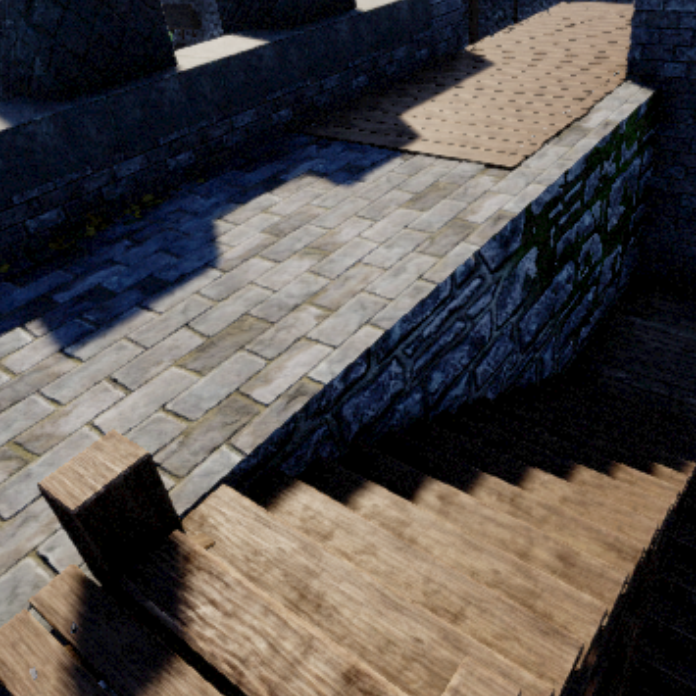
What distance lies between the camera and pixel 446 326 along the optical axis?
474 cm

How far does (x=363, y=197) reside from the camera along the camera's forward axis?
587 centimetres

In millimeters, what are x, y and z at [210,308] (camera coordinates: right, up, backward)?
(-972, 299, -4635)

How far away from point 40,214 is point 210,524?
388 centimetres

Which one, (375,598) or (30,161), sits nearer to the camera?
(375,598)

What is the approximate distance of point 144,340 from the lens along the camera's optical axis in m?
4.41

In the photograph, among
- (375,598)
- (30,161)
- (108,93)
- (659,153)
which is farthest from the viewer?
(659,153)

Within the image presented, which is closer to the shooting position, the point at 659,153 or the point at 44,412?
the point at 44,412

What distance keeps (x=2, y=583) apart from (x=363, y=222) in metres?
3.64

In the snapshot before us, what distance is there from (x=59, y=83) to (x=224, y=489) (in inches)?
173

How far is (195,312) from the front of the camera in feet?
15.2

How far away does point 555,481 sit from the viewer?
4134mm

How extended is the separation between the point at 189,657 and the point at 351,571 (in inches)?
27.9

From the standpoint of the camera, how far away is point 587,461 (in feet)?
15.4

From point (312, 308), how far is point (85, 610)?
2376 millimetres

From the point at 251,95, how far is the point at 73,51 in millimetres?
1902

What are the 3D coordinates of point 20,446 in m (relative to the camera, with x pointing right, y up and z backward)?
(-1.84, -0.54, -3.79)

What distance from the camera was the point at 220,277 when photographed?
4986 mm

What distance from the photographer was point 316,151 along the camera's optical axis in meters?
6.93

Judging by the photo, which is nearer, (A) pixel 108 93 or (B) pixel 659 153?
(A) pixel 108 93

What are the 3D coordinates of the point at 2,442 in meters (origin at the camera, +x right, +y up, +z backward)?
(-1.95, -0.52, -3.82)

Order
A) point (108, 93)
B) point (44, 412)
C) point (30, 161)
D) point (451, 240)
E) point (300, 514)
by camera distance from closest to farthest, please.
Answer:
1. point (300, 514)
2. point (44, 412)
3. point (451, 240)
4. point (30, 161)
5. point (108, 93)

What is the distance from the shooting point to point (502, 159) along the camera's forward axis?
19.9 feet
